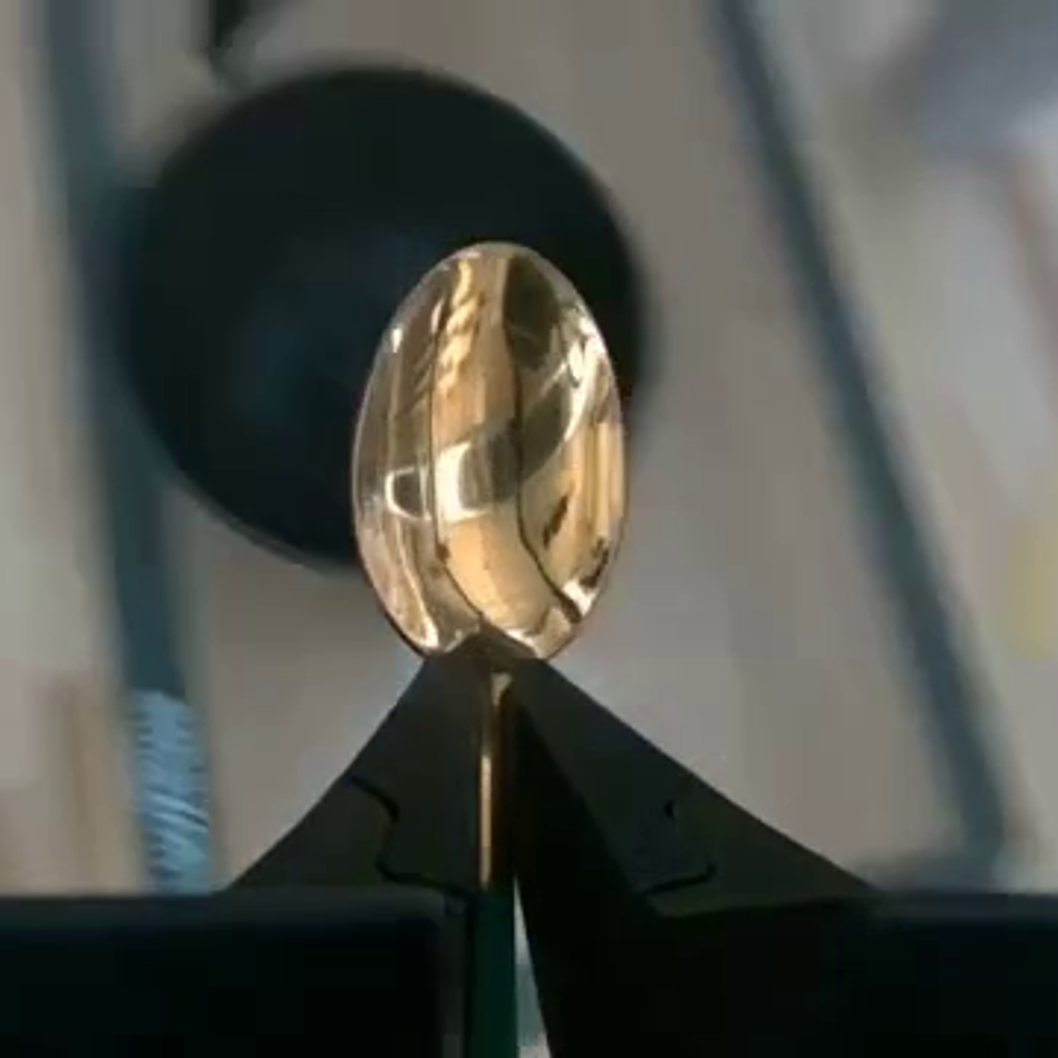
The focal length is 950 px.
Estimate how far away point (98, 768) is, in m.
0.278
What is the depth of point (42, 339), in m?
0.309
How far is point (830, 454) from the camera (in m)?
0.350
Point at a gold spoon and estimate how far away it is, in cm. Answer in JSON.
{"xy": [489, 445], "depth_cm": 10.6}
